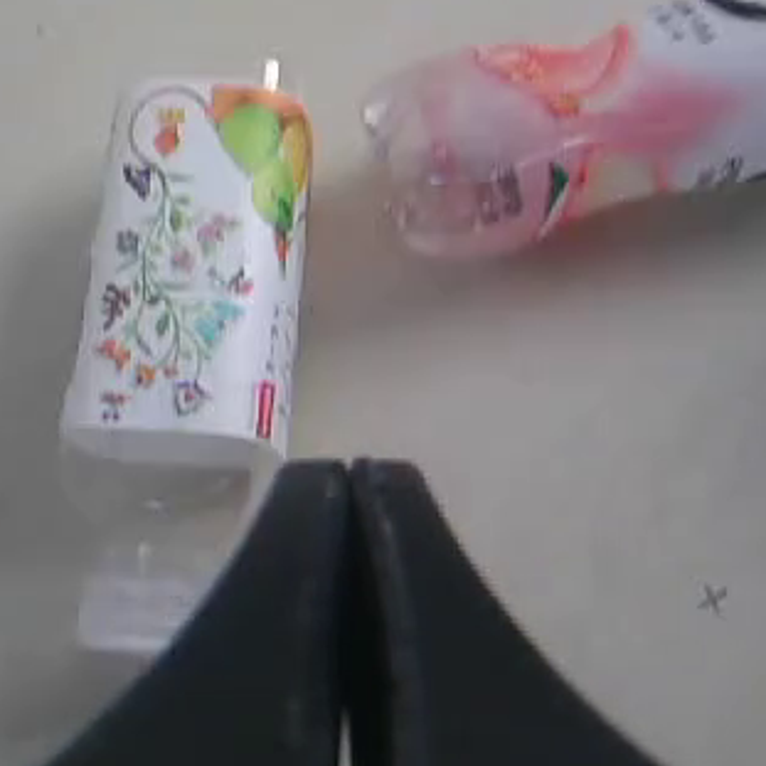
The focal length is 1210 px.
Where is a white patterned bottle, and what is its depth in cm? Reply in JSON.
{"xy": [190, 301], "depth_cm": 34.1}
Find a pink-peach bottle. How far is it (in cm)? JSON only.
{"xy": [673, 109], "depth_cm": 35.7}
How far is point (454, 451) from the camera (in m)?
0.382
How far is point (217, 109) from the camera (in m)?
0.365
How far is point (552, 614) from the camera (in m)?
0.362
